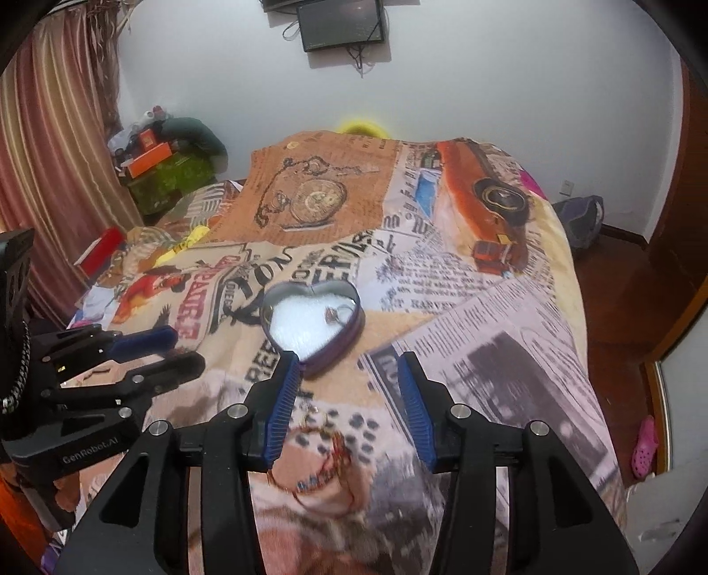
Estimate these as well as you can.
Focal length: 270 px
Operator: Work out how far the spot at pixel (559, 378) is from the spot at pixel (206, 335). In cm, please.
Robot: 38.3 centimetres
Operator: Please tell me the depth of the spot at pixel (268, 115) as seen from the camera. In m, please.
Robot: 1.271 metres
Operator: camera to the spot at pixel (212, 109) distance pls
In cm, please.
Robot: 127.1 centimetres
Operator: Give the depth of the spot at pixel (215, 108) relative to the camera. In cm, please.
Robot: 126.5 centimetres
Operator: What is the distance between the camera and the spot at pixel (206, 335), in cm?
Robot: 30.2 centimetres
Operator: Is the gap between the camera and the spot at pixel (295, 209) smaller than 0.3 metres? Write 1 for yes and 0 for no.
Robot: 0
